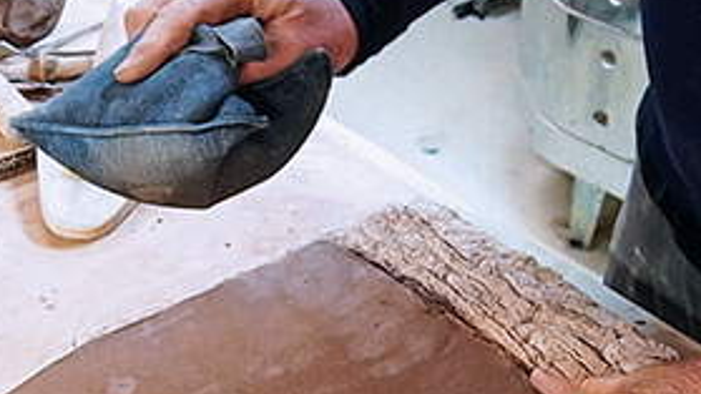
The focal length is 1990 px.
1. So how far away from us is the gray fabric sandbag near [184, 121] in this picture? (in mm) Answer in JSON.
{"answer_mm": 1122}
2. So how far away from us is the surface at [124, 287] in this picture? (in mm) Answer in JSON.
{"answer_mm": 1250}
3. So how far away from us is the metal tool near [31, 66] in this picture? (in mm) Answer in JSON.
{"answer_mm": 1437}
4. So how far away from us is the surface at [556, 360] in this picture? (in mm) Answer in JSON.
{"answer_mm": 1137}
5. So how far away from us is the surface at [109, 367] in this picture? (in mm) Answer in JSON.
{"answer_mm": 1138}
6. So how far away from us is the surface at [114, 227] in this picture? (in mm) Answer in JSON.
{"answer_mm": 1301}
